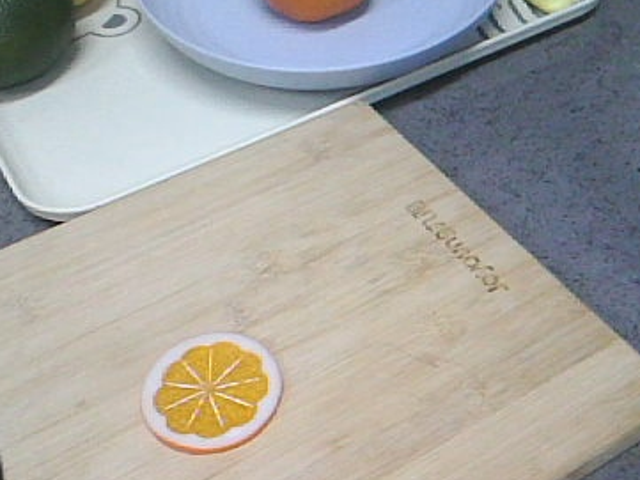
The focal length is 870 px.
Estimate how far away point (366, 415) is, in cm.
34.9
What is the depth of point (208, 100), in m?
0.51
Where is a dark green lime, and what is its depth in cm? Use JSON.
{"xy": [2, 23], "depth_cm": 47.9}
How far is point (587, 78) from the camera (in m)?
0.49
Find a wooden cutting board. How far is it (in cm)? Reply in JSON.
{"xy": [454, 387], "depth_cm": 35.5}
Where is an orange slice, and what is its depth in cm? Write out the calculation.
Position in the image: (215, 387)
Edges: (142, 393), (280, 393)
Apparent span = 280 − 142 = 138 px
Actual span ≈ 5.6 cm
Depth = focal length × actual span / apparent span = 870 × 5.6 / 138 = 35.3 cm
